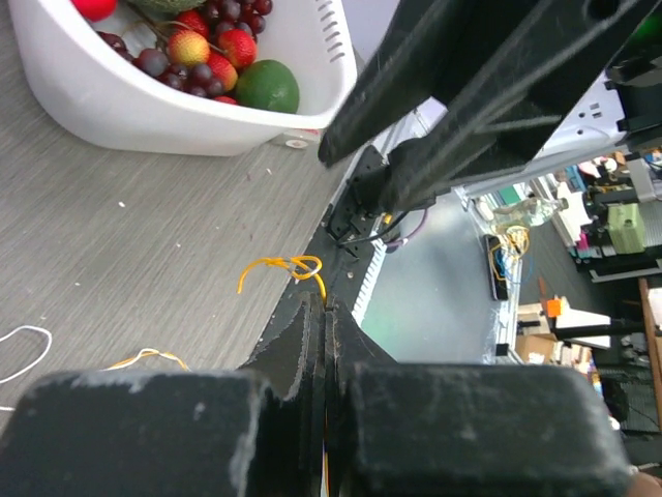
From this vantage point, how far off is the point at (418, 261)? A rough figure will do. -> That's 70 centimetres.
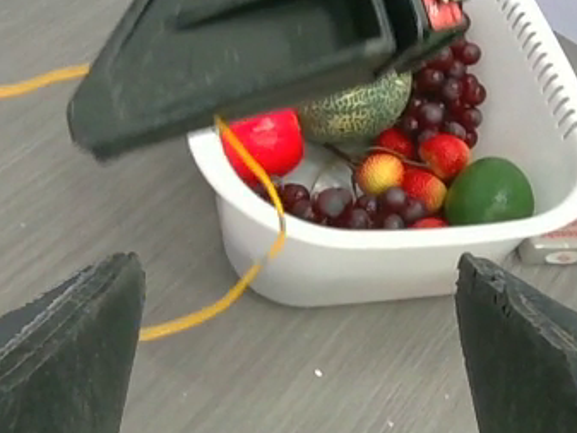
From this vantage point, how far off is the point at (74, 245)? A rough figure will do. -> That's 52 centimetres.
